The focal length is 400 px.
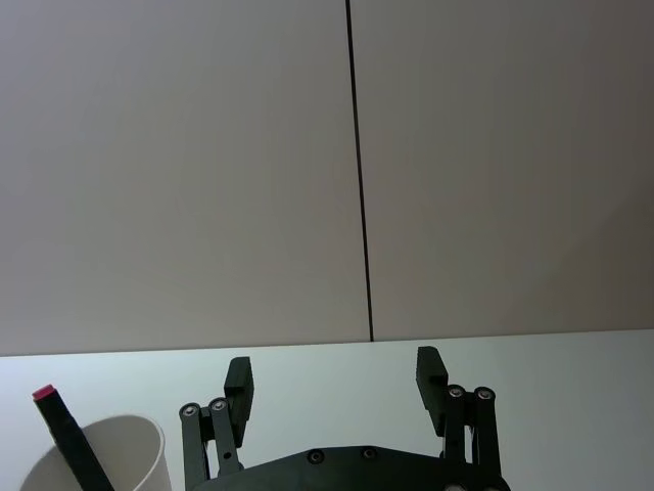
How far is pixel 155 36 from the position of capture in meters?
0.416

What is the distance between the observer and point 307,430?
425mm

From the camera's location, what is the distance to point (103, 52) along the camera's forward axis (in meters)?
0.427

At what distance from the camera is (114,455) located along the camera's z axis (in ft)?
1.004

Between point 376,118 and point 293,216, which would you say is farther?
point 293,216

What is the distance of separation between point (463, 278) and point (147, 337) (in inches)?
17.52

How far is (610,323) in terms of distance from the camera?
0.505 meters

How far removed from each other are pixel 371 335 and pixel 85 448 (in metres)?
0.359

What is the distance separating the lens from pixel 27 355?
608mm

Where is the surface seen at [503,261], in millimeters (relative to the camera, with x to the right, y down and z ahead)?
(216, 19, 484)

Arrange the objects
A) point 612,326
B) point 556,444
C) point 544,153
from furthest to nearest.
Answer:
point 612,326
point 544,153
point 556,444

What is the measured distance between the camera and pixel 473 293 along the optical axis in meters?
0.506

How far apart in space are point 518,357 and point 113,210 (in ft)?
1.752

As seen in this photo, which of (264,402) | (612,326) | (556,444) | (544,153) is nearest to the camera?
(556,444)

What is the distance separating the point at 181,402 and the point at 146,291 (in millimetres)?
160

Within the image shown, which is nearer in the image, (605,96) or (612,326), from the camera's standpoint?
(605,96)

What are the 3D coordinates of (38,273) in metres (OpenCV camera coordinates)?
(-0.395, 0.038, 0.550)

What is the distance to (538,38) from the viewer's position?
15.11 inches

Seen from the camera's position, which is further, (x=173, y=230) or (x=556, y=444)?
(x=173, y=230)

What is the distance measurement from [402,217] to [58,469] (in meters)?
0.389

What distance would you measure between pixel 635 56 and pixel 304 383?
48.7cm

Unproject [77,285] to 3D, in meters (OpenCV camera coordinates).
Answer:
(-0.343, 0.055, 0.554)

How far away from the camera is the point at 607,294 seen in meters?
0.488
